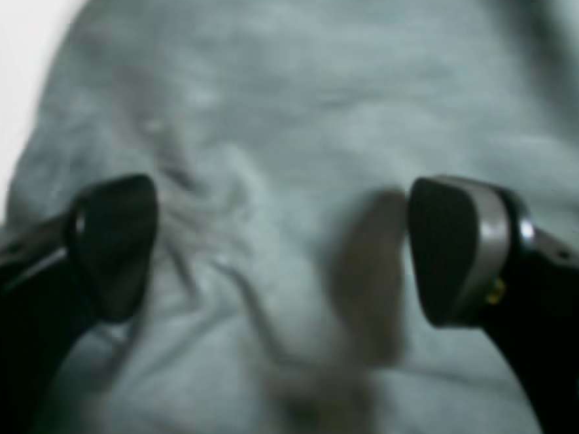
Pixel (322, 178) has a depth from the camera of 0.104 m.
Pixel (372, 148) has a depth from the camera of 0.105 m.
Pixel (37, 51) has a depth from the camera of 0.111 m.
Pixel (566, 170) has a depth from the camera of 0.122 m.
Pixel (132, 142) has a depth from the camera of 0.099 m.
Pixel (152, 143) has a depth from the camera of 0.100 m.
